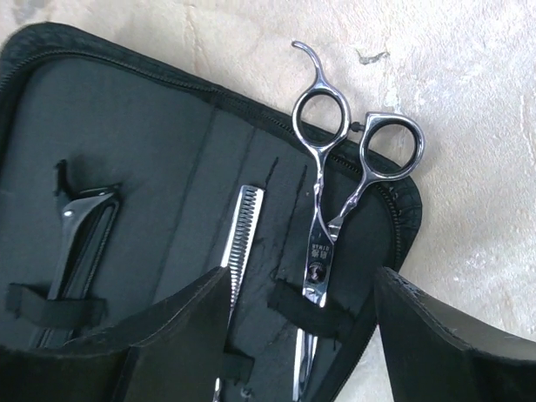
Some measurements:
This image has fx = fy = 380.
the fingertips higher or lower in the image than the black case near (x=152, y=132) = lower
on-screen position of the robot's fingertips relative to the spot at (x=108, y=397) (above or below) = above
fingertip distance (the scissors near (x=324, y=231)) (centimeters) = 2.8
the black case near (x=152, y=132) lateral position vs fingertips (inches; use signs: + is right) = -2.8
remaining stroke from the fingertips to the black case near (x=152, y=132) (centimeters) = 6.7
